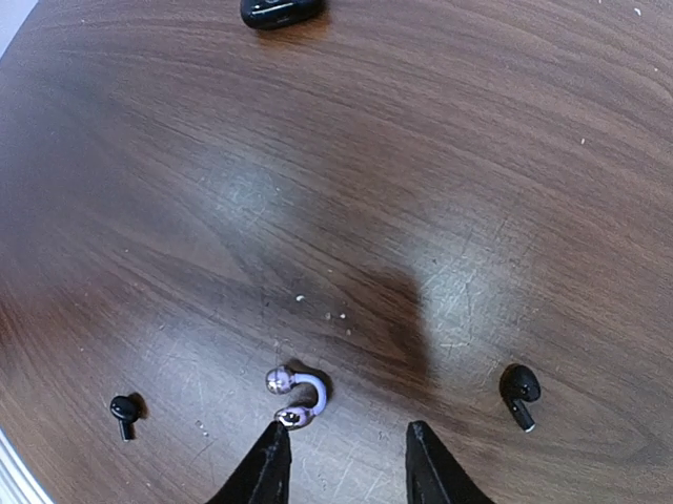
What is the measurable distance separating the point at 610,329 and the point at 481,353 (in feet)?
0.216

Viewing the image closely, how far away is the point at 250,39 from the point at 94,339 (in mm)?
218

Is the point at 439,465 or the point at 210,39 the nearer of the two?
the point at 439,465

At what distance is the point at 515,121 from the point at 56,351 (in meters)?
0.328

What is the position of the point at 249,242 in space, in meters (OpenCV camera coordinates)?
(-0.045, -0.004, 0.173)

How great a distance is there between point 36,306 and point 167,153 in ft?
0.558

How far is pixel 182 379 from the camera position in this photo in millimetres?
170

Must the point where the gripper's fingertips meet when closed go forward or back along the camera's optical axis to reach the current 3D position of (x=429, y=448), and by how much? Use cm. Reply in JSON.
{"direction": "back", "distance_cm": 1.7}

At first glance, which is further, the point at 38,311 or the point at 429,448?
the point at 38,311

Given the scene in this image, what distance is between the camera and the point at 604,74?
14.7 cm

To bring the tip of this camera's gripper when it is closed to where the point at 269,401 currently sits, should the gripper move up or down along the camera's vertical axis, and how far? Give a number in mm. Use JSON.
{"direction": "down", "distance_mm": 18}

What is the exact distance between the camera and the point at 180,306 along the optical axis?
0.578 ft

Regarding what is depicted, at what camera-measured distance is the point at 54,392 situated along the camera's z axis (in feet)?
0.630

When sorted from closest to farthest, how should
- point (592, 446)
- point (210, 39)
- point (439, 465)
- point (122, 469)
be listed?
point (439, 465), point (592, 446), point (122, 469), point (210, 39)

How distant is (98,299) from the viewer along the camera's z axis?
0.191m

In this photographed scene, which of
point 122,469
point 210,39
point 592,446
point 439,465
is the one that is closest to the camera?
point 439,465

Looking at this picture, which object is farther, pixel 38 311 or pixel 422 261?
pixel 38 311

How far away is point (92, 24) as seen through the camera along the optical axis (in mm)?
255

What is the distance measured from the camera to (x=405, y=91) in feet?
0.552

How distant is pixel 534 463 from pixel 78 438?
285mm

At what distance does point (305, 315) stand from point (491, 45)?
174 millimetres

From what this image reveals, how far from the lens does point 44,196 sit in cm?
22.1

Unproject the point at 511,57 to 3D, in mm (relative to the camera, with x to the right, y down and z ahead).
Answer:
(92, -105, 159)

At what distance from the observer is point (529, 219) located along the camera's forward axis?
0.147 m

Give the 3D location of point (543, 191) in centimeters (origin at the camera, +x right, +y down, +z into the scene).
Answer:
(9.4, -2.7, 14.7)

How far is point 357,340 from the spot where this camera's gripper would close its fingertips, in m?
0.064

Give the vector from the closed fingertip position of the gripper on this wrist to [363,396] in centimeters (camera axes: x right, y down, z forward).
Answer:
(0.8, 1.1, 5.8)
